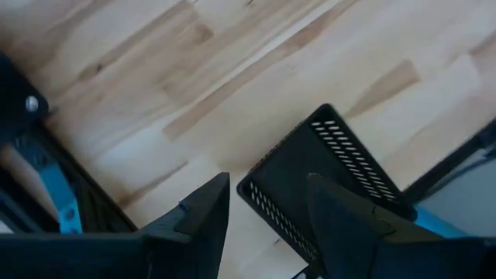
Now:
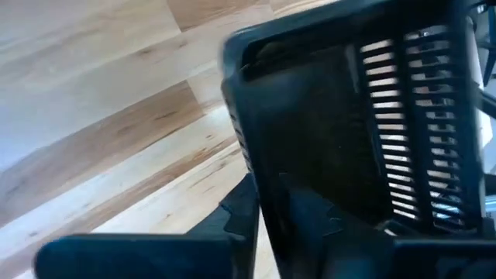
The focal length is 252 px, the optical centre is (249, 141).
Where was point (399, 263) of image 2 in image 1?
on the gripper
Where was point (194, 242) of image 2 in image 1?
on the gripper
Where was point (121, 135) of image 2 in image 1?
out of view
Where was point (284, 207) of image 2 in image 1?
on the gripper
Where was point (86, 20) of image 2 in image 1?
out of view
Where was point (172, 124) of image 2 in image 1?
out of view
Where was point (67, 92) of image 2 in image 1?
out of view
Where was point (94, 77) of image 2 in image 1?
out of view
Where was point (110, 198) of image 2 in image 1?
out of view
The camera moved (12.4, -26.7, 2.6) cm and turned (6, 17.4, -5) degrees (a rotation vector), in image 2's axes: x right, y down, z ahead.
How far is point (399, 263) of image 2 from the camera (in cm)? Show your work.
Match in image 1: it moves with the camera, so can't triangulate
Depth by eye ≈ 3.6 cm
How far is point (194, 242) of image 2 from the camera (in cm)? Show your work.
Match in image 1: it moves with the camera, so can't triangulate
Depth by eye ≈ 3.5 cm
